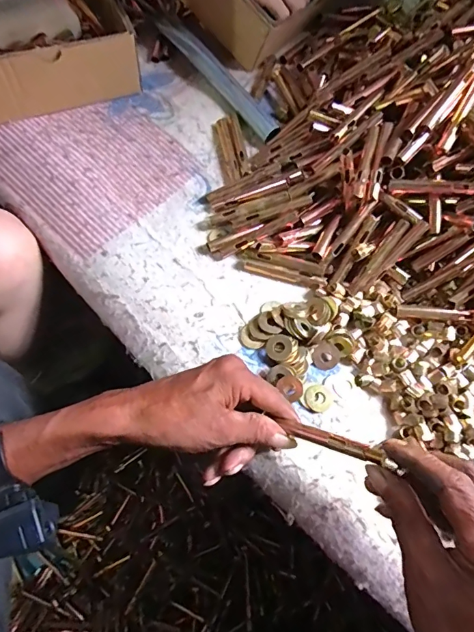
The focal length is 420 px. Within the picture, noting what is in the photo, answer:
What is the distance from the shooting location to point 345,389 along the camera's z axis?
1.267ft

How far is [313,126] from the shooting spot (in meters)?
0.445

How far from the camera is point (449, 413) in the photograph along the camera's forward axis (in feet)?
1.199

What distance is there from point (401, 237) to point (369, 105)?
0.493ft

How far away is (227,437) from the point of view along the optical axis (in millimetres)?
300

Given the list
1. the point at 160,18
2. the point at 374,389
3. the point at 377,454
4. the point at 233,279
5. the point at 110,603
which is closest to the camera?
the point at 377,454

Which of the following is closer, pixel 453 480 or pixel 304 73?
pixel 453 480

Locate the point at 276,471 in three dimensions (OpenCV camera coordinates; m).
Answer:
(0.034, 0.131, 0.353)

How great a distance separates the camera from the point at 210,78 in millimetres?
488

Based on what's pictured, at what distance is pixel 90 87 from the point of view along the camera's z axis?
1.522ft

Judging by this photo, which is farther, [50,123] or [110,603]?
[110,603]

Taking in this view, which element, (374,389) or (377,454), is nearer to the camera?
(377,454)

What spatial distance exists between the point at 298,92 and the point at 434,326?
12.75 inches

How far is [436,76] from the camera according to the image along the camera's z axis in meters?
0.425

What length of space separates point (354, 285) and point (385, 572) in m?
0.243

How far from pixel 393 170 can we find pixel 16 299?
0.398 m

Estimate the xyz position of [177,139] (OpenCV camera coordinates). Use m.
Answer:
(-0.068, -0.201, 0.475)

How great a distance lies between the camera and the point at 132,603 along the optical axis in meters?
0.666

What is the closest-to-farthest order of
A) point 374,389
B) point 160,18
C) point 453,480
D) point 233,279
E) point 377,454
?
point 453,480
point 377,454
point 374,389
point 233,279
point 160,18

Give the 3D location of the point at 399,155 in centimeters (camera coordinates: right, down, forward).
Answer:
(15.2, -15.0, 39.2)

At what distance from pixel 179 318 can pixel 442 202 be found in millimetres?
277

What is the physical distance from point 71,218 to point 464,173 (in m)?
0.388

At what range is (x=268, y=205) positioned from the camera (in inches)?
16.61
